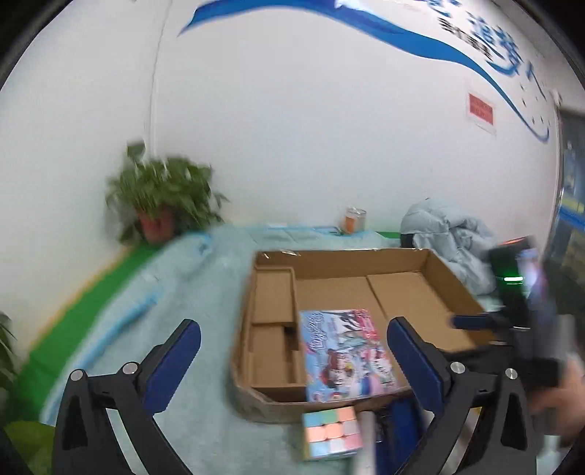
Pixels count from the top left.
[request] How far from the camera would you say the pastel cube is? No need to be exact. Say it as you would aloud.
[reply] twenty-two centimetres
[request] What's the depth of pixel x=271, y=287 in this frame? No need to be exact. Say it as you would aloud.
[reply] forty-eight centimetres
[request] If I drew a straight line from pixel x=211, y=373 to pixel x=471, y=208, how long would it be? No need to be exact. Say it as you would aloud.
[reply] one hundred forty-seven centimetres
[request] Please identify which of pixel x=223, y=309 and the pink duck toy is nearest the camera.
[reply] not visible
